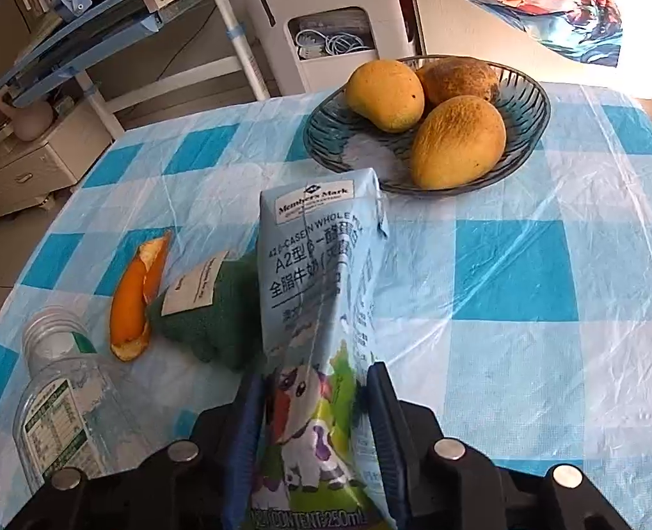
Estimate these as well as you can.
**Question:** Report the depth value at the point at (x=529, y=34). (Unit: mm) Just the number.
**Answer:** 649

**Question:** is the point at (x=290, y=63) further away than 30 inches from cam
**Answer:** Yes

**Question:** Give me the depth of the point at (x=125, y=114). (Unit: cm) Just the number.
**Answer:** 128.2

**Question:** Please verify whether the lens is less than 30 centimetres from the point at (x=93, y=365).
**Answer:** Yes

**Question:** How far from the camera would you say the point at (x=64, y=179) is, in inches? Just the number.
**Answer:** 45.5

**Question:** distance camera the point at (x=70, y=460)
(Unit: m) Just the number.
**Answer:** 0.102

